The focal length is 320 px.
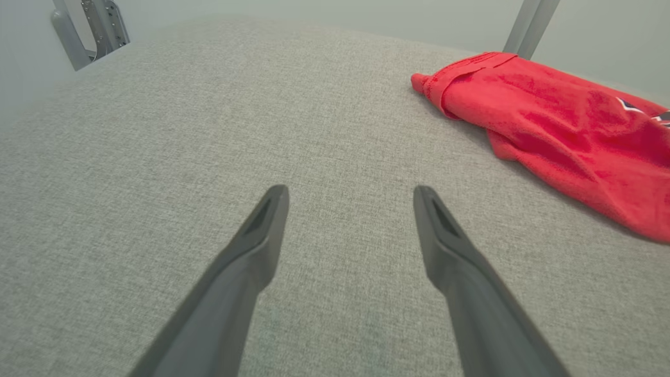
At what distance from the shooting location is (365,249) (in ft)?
0.541

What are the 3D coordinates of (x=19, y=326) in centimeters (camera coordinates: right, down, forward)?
(-13.7, 6.0, 13.2)

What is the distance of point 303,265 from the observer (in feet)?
0.517

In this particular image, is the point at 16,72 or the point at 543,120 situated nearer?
the point at 543,120

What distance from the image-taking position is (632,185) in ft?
0.628

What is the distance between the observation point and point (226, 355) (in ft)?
0.219

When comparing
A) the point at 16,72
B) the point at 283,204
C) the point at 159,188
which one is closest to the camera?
the point at 283,204

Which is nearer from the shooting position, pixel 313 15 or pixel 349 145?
pixel 349 145

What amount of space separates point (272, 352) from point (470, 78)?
23.2cm

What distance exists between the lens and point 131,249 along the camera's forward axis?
0.512 ft

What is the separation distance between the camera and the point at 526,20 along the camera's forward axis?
2.003ft

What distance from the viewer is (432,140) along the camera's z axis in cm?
22.5

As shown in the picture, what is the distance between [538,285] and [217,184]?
0.601 ft

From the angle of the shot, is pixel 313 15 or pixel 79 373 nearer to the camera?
pixel 79 373

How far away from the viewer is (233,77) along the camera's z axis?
10.46 inches

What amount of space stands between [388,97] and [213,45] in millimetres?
185

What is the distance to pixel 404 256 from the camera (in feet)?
0.537

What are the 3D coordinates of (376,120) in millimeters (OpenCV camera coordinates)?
(32, -51, 237)

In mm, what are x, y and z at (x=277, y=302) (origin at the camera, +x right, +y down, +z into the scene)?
(-26, 53, 146)

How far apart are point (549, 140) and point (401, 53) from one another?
188 mm

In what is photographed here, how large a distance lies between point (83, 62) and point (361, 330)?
0.836 m

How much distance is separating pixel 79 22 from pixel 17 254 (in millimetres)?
758

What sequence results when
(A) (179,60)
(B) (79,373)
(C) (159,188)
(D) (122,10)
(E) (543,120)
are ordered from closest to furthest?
(B) (79,373), (C) (159,188), (E) (543,120), (A) (179,60), (D) (122,10)
